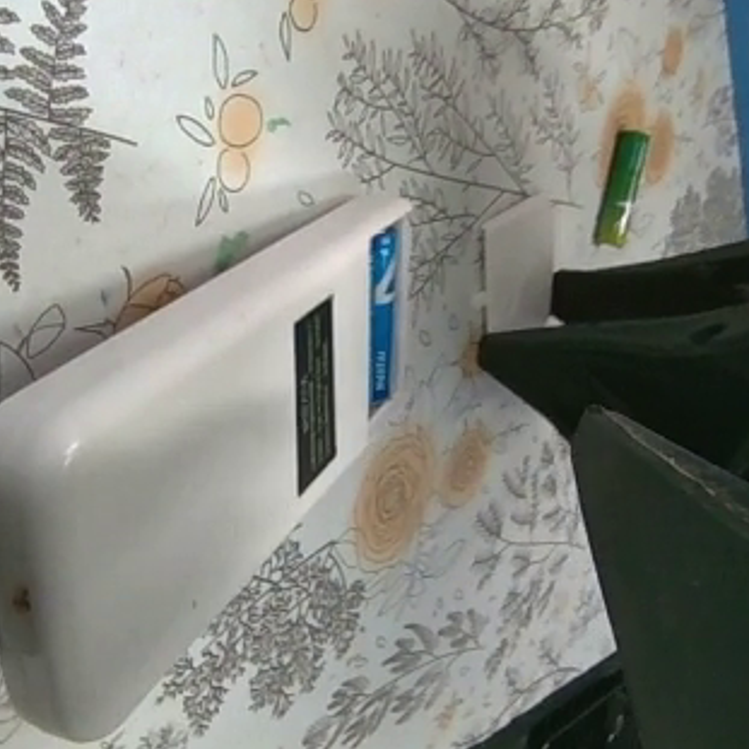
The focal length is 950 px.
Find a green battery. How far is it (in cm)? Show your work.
Pixel: (629, 155)
Edges: (608, 245), (636, 130)
Span in the image = √((636 − 608)² + (245 − 130)²) = 118 px
Actual span ≈ 4.3 cm
Depth = focal length × actual span ÷ span in the image = 950 × 4.3 ÷ 118 = 34.6 cm
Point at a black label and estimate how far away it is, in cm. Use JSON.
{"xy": [314, 333], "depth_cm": 17.8}
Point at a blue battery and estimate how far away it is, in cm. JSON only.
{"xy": [384, 249], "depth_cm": 20.8}
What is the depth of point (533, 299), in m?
0.319
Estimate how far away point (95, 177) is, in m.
0.166
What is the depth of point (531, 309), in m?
0.319
